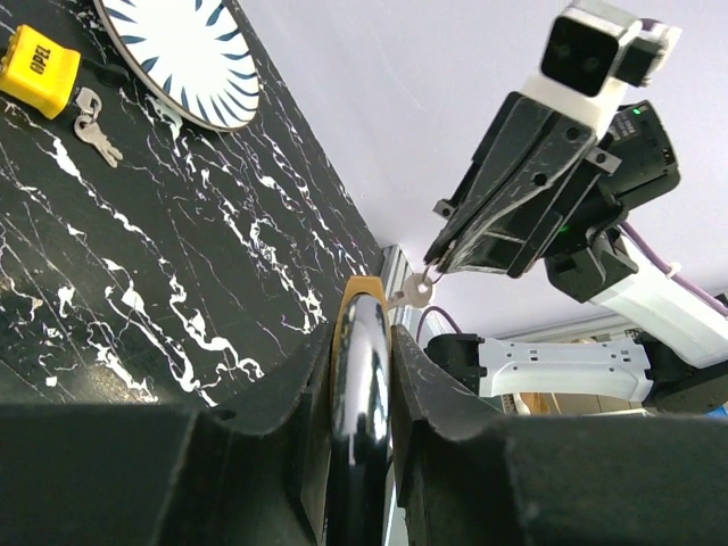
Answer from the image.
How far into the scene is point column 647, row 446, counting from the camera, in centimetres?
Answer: Point column 647, row 446 sits about 3 centimetres away.
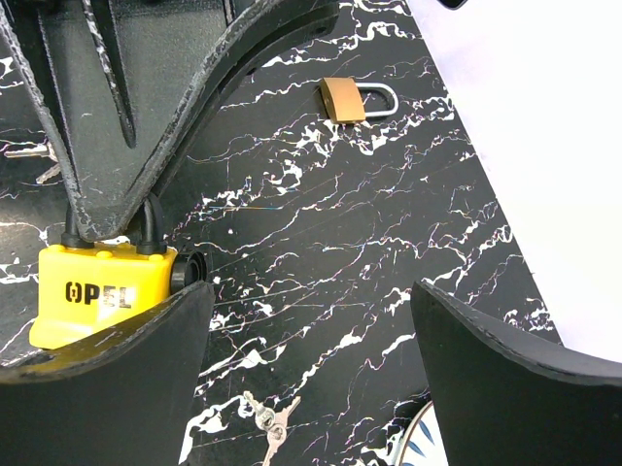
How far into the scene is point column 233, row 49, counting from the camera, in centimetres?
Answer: Point column 233, row 49 sits about 12 centimetres away.
